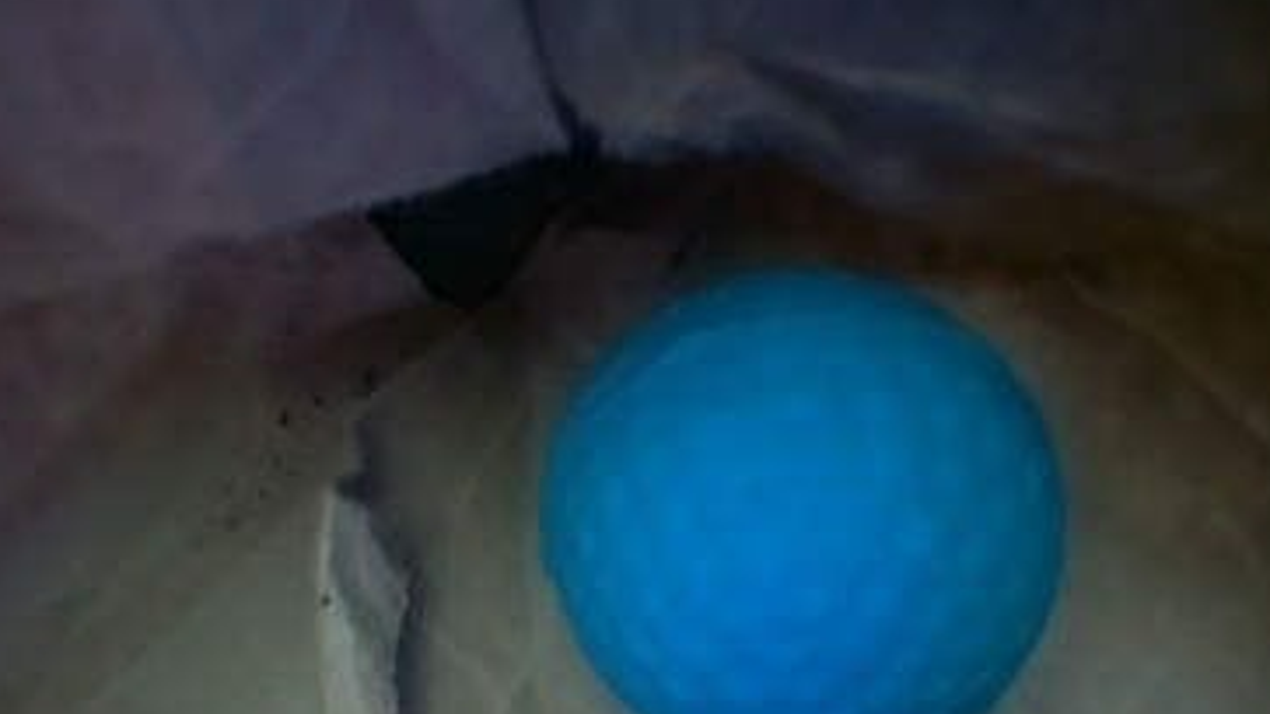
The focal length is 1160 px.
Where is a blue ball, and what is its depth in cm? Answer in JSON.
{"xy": [809, 519], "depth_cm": 7.8}
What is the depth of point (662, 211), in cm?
11.1
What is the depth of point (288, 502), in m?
0.12
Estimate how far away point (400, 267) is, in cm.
12.2
